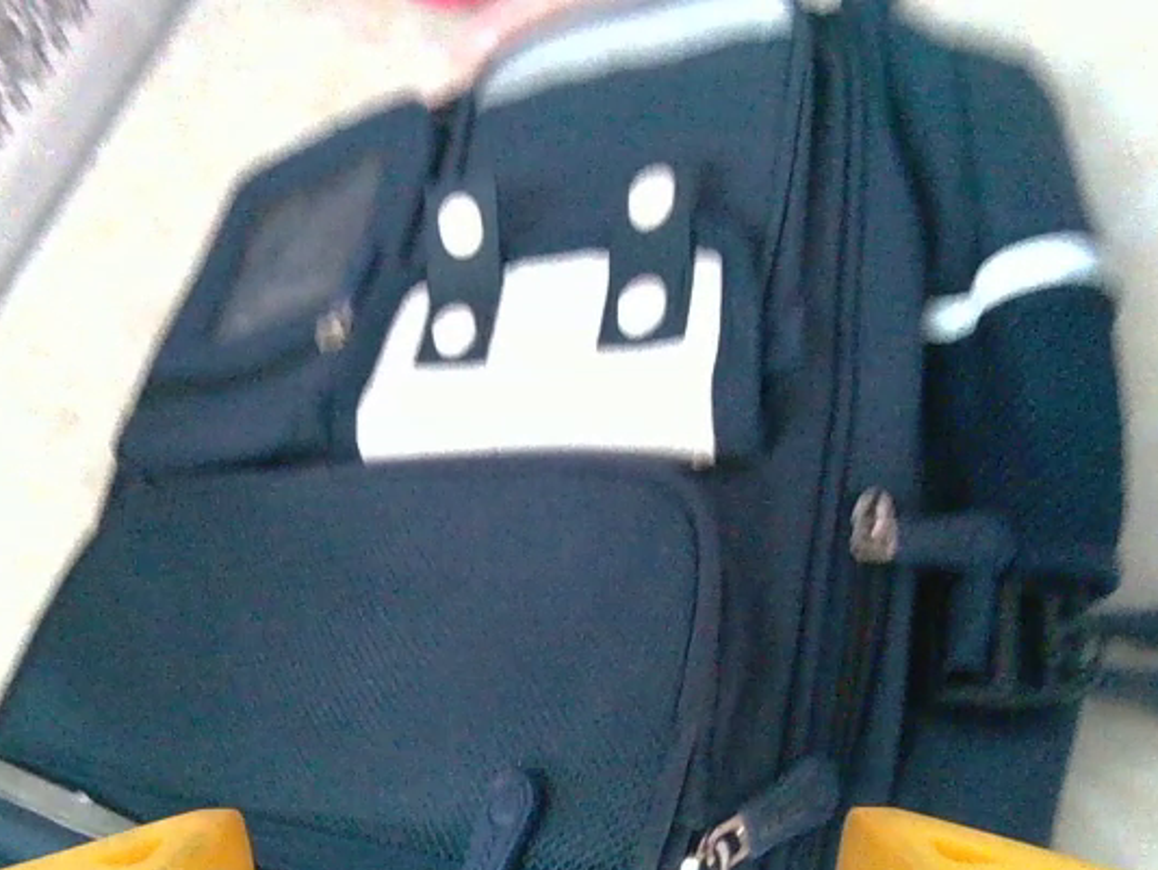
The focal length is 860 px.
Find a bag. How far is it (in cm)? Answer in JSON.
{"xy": [571, 536], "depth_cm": 19.9}
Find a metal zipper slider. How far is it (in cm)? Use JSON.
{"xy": [796, 803], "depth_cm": 16.4}
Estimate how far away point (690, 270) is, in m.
0.223
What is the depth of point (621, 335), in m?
0.224
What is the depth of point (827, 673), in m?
0.186
